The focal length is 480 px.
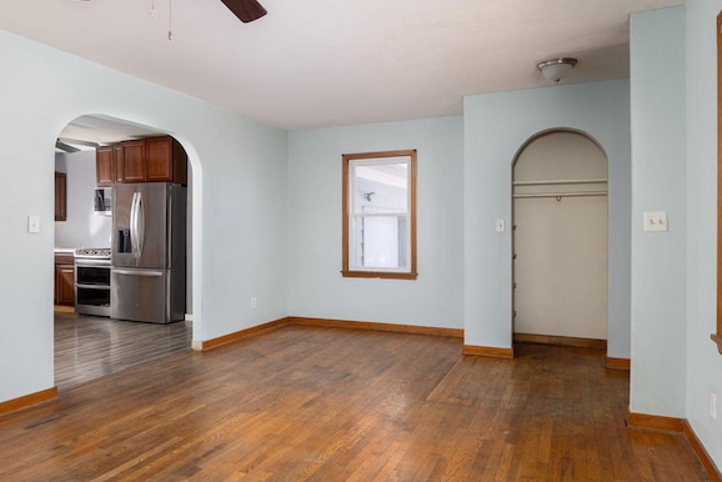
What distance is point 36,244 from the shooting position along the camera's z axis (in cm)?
334

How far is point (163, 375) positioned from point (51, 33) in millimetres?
2692

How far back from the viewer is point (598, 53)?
11.8ft

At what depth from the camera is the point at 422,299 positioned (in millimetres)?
5710

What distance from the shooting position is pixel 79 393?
3.56m

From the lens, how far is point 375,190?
6.10 m

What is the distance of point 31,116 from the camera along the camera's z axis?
327 cm

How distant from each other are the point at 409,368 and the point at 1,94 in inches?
144

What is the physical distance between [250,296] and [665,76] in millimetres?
4450

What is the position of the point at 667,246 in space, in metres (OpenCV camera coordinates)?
(1.85, 0.03, 2.92)

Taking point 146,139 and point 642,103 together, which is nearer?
point 642,103

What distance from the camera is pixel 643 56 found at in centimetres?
296

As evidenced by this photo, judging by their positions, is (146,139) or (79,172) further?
(79,172)

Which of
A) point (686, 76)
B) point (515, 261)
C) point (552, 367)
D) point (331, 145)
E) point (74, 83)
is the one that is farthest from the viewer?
point (331, 145)

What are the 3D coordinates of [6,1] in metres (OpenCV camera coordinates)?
(-2.03, -1.37, 2.71)

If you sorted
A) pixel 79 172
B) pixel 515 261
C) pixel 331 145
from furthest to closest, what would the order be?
pixel 79 172 > pixel 331 145 > pixel 515 261

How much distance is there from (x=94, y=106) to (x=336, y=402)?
2914 millimetres

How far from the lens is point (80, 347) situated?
4.95 m

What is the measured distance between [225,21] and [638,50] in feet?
8.45

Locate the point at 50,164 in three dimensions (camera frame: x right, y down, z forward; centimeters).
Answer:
(-223, -55, 343)

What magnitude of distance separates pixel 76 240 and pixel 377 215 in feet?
16.4

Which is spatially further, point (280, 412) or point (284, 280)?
point (284, 280)

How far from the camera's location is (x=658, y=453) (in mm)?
2633
